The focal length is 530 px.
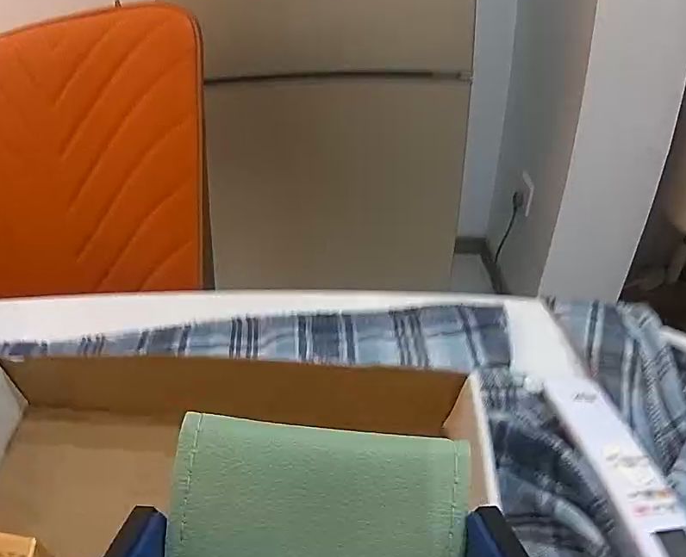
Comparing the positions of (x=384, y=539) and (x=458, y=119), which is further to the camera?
(x=458, y=119)

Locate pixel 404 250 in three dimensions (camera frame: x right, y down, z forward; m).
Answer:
(0.124, -0.057, 1.067)

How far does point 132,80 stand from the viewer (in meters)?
0.428

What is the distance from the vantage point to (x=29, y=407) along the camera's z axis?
0.815ft

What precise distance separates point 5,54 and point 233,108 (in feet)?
1.491

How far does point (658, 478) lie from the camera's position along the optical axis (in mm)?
205

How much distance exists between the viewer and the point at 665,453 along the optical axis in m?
0.231

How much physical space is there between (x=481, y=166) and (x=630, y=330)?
1298 mm

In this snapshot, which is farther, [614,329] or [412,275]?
[412,275]

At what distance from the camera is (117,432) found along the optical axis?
23.9 cm

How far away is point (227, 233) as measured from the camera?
3.393 feet

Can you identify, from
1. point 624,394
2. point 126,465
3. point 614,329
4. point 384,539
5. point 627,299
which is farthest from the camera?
point 627,299

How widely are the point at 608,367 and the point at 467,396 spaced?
11.9 centimetres

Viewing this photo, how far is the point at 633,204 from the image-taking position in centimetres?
105.9

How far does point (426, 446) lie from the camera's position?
4.74 inches

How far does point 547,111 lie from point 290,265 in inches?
26.97

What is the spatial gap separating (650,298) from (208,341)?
1.645 metres

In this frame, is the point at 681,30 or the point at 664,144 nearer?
the point at 681,30

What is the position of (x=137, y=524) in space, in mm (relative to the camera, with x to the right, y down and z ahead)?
(-44, 51, 97)

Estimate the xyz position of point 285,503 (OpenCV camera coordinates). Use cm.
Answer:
(-1.3, 4.9, 10.9)

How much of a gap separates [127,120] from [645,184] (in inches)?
40.98

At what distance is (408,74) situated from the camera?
2.803 feet

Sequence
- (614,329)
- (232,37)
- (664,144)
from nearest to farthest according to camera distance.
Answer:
1. (614,329)
2. (232,37)
3. (664,144)
